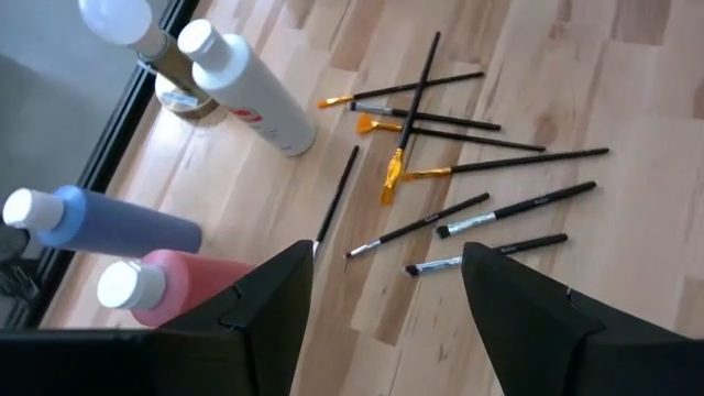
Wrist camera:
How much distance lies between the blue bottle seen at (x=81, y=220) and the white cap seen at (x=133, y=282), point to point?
~10.9 cm.
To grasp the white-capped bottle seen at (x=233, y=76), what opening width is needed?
~4.4 cm.
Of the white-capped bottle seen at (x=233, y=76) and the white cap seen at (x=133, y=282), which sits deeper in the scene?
The white-capped bottle.
